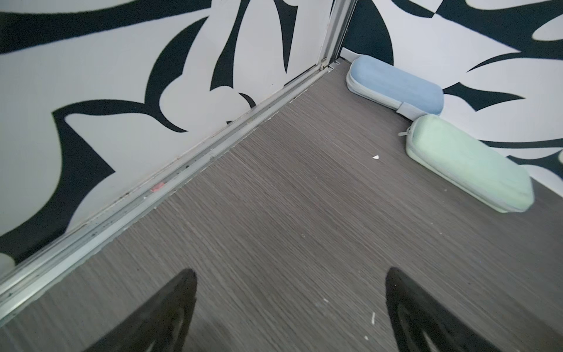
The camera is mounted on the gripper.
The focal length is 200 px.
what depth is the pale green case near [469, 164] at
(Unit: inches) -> Around 11.1 in.
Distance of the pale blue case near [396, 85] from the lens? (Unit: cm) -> Around 35.1 cm.
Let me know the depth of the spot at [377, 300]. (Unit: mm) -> Around 208 mm.
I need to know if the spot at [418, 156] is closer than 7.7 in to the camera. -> No.
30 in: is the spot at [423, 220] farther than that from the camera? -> No.
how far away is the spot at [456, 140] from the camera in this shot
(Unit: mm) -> Around 299 mm.
